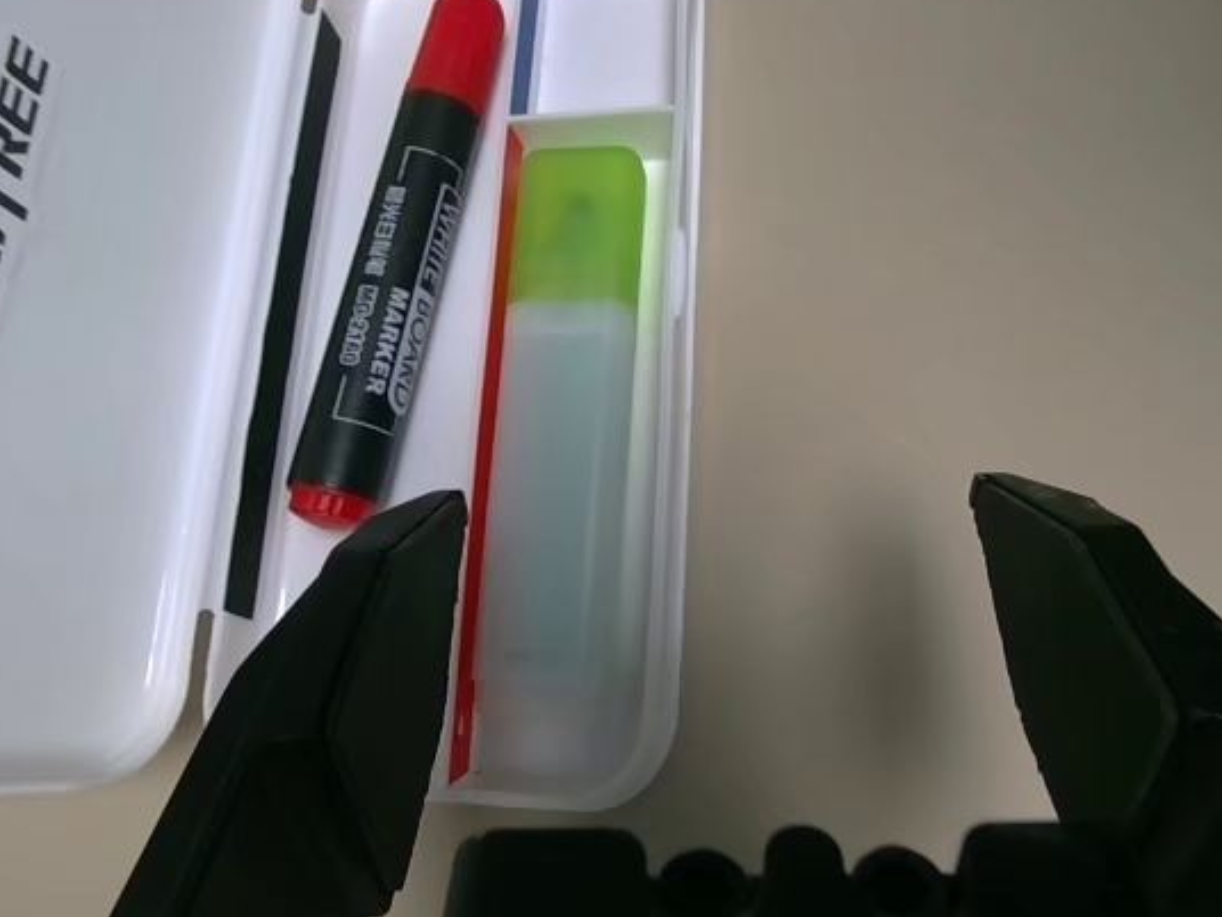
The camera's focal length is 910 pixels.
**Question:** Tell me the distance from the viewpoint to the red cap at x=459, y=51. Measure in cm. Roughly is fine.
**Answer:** 20 centimetres

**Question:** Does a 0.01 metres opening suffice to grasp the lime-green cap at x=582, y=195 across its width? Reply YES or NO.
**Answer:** NO

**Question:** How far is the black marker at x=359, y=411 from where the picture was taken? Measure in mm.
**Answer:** 174 millimetres

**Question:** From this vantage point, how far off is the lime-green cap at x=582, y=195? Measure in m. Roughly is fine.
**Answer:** 0.18 metres

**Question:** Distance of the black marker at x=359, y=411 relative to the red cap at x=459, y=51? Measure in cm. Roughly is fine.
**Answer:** 8 centimetres

